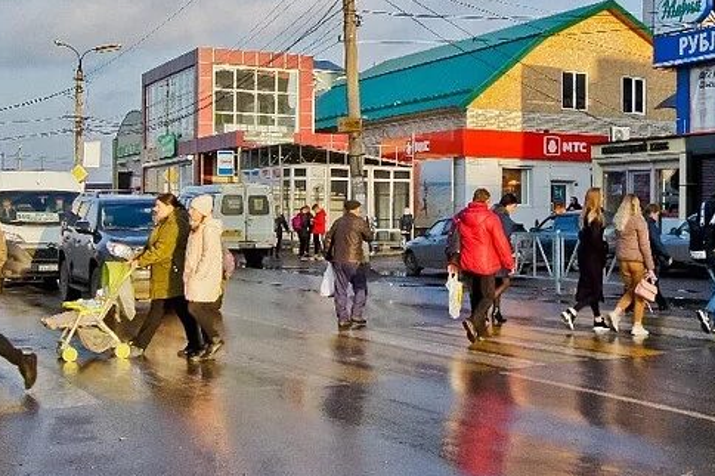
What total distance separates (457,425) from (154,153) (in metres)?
58.5

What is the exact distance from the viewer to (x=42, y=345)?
13165 millimetres

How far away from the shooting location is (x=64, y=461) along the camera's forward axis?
23.1 feet

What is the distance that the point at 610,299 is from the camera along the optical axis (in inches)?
752

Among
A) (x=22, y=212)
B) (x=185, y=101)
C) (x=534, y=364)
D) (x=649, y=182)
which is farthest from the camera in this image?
(x=185, y=101)

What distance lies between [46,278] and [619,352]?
46.5 feet

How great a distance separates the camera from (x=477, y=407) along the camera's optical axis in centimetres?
850

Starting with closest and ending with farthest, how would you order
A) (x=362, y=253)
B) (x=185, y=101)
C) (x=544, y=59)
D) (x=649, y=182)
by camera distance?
(x=362, y=253), (x=649, y=182), (x=544, y=59), (x=185, y=101)

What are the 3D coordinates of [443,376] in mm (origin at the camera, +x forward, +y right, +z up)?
(10105, 805, -1276)

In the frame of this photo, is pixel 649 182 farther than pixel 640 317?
Yes

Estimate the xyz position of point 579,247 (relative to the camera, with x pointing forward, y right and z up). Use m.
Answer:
(13.45, 2.78, -0.12)

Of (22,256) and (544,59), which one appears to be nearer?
(22,256)

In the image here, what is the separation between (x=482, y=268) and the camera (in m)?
12.4

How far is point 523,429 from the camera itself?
7625mm

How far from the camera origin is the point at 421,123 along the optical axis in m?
44.6

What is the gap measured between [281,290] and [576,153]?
2426 centimetres

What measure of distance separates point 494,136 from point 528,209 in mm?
3190

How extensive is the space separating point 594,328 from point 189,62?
47059 millimetres

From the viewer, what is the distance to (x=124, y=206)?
18.4 metres

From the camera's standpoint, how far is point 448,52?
49964 mm

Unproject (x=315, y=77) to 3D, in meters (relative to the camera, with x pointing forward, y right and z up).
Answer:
(65.72, -2.46, 9.61)

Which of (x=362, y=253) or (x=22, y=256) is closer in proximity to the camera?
(x=22, y=256)

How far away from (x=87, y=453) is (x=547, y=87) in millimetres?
38188
